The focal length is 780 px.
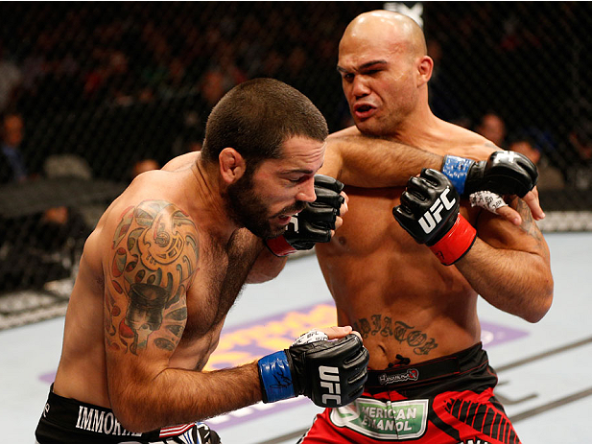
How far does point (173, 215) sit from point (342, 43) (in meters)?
0.88

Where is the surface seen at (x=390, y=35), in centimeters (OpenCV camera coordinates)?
(26, -52, 218)

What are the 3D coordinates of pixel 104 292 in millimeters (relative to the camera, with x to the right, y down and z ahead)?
(-405, 148, 1649)

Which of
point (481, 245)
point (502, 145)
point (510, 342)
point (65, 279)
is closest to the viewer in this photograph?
point (481, 245)

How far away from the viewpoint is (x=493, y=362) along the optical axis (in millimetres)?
3756

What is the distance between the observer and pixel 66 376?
181 cm

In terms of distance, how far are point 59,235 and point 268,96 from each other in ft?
13.5

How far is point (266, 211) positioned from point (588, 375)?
8.01 ft

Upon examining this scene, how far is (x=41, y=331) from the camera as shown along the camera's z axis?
4.54 m

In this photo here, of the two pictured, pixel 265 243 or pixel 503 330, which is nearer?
pixel 265 243

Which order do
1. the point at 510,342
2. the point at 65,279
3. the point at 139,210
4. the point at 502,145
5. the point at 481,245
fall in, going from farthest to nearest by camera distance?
the point at 502,145 > the point at 65,279 > the point at 510,342 > the point at 481,245 > the point at 139,210

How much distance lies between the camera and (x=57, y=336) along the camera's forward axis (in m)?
4.44

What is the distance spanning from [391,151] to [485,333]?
219 cm

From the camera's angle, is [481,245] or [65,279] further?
[65,279]

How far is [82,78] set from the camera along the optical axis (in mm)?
6089

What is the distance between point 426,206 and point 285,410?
1768 mm

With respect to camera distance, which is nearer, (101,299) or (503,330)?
(101,299)

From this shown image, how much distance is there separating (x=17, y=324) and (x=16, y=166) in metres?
1.37

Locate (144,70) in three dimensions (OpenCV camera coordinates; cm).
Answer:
(-122, -122, 632)

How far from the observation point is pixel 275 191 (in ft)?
5.47

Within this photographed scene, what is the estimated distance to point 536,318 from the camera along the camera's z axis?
7.03 feet

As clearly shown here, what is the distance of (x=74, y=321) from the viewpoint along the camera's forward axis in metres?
1.74

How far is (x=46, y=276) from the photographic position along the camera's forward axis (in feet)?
16.3
